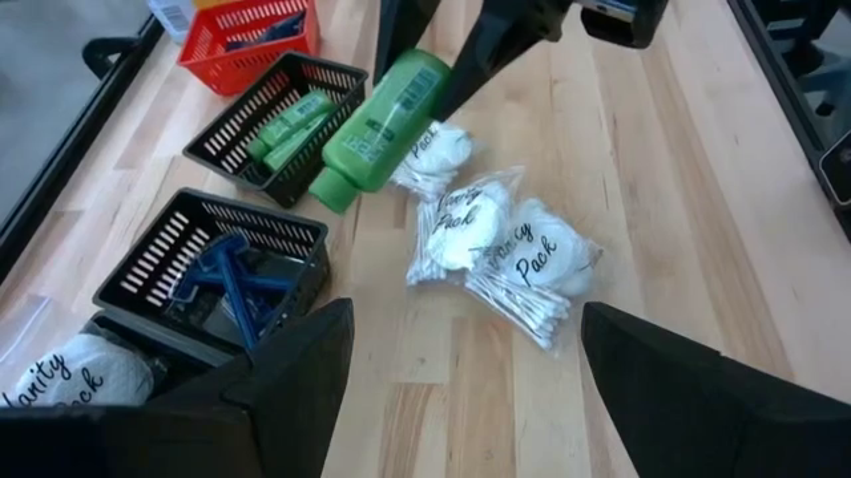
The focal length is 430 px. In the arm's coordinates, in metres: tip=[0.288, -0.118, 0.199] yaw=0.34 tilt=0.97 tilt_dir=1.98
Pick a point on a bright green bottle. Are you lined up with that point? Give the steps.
Bright green bottle: at (379, 126)
Going straight down, the gripper lands at: (477, 452)
Error right in the image ~ -0.039 m
Error up in the image ~ 0.125 m
Image right, in the arm's axes = (cos(yaw), sin(yaw)) = (cos(0.34), sin(0.34)) = (0.943, 0.333)
Image up, in the arm's axes = (-sin(yaw), cos(yaw)) = (-0.333, 0.943)
Move = error right * image right + error up * image up = -0.039 * (0.943, 0.333) + 0.125 * (-0.333, 0.943) = (-0.078, 0.105) m
New position = tip + move = (0.288, -0.118) + (-0.078, 0.105) = (0.210, -0.013) m
Length of the move = sqrt((-0.078)**2 + 0.105**2) = 0.131 m
Lined up (within 0.02 m)? 0.131 >= 0.02, so no
